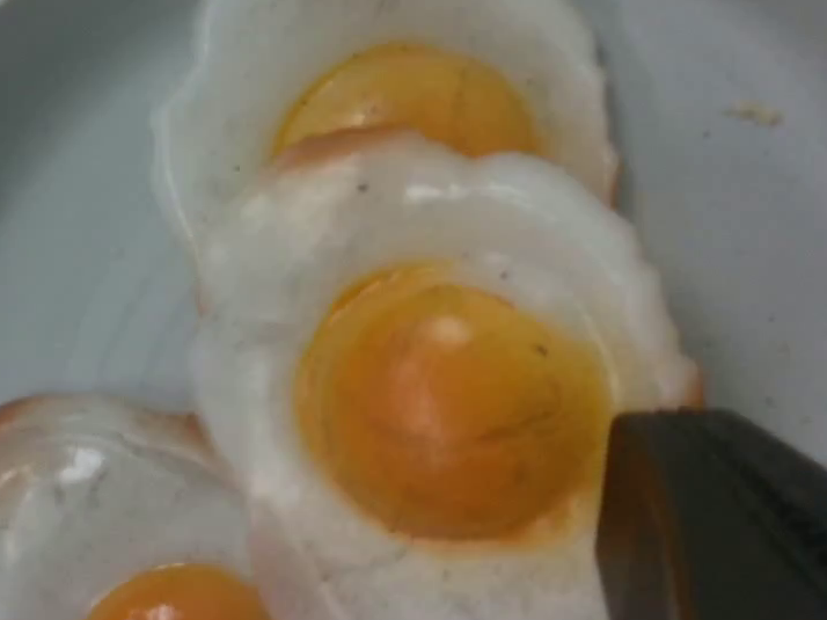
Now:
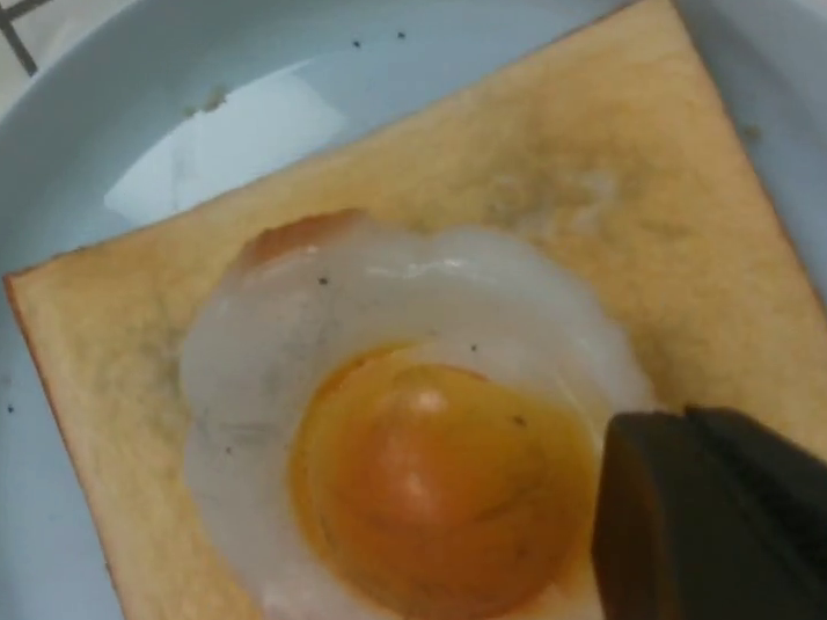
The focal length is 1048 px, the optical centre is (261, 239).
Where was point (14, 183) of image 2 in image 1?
out of view
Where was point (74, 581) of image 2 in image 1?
out of view
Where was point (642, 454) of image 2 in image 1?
on the gripper
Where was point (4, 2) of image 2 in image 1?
out of view
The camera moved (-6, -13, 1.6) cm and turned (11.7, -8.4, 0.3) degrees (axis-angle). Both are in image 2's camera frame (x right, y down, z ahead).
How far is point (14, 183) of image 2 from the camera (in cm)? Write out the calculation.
Same point in image 1: out of view, so can't triangulate
Depth ≈ 20.1 cm
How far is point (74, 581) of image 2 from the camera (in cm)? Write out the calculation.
Same point in image 1: out of view, so can't triangulate
Depth ≈ 19.4 cm
